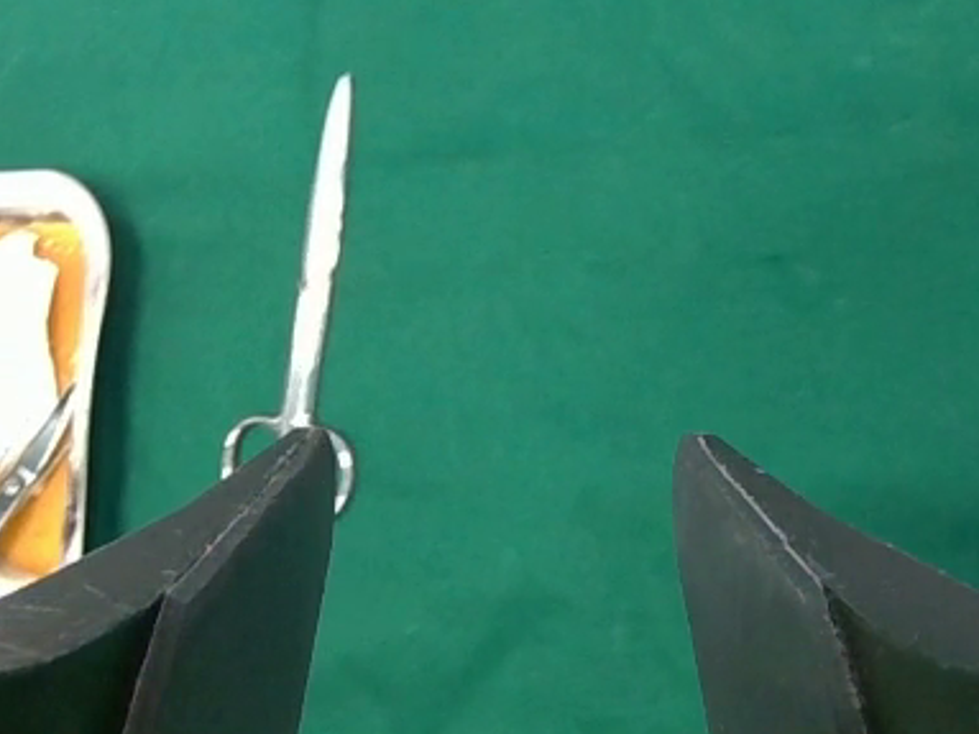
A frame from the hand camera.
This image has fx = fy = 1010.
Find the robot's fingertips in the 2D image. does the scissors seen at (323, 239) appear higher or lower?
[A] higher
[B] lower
A
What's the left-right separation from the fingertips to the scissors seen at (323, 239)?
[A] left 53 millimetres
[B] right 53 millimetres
A
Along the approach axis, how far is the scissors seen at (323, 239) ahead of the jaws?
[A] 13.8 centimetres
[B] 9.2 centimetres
A
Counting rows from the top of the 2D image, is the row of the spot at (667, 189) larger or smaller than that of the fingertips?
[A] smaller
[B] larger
A
